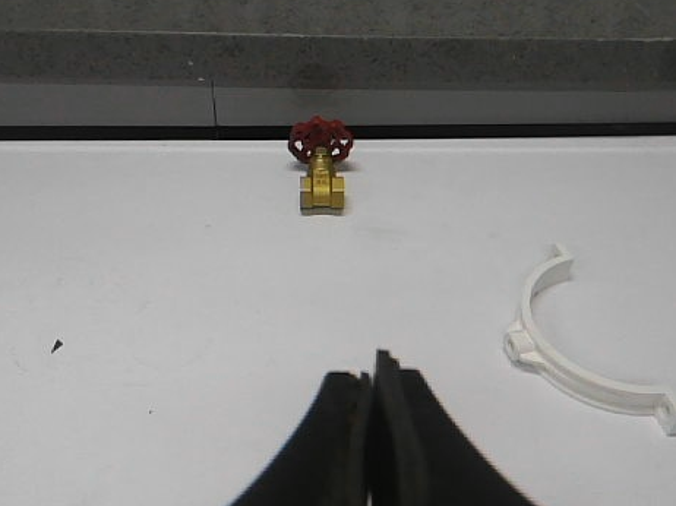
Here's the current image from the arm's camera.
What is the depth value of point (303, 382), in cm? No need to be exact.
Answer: 43 centimeters
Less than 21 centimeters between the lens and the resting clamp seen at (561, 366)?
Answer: nope
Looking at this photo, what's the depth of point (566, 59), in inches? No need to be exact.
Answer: 23 inches
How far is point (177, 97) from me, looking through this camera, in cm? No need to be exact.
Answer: 60 centimeters
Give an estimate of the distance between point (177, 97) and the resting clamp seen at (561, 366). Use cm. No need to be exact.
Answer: 37 centimeters
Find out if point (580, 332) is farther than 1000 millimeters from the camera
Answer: nope
